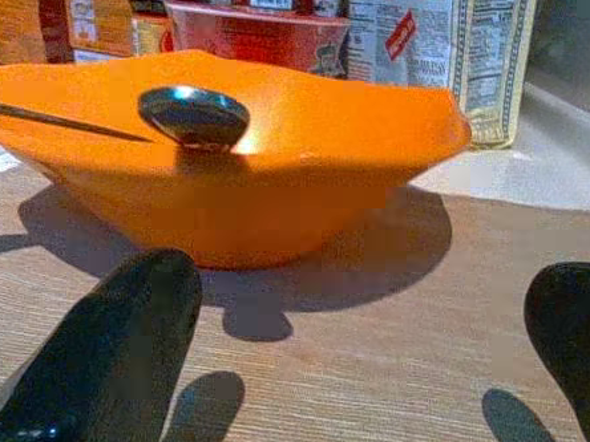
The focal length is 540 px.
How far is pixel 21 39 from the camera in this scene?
54.0cm

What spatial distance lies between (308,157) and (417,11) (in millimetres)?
314

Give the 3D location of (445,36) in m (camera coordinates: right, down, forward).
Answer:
(0.108, -0.132, 0.384)

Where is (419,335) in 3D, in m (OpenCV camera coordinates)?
(0.040, 0.037, 0.171)

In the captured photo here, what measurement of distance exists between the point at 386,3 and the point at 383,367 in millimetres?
351

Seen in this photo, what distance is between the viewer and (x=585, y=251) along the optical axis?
0.804 feet

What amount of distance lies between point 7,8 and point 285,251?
481 mm

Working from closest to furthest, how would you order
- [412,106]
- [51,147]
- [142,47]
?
[51,147] < [412,106] < [142,47]

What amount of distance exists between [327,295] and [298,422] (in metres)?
0.064

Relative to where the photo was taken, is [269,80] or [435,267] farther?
[269,80]

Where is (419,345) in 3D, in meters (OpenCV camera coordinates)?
(0.039, 0.039, 0.166)

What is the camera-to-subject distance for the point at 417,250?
23.3 cm

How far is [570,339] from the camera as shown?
0.087 meters

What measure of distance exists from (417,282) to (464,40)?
24.5 cm

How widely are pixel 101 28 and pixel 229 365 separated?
1.485ft

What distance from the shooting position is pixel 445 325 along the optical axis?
0.585 ft

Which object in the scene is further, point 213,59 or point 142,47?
point 142,47

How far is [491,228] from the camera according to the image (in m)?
0.263

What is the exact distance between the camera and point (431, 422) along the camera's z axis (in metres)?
0.135

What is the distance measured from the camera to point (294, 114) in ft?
0.965

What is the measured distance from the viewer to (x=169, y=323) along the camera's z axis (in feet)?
0.289

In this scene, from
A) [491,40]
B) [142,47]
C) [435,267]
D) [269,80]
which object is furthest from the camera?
[142,47]

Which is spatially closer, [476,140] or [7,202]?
[7,202]
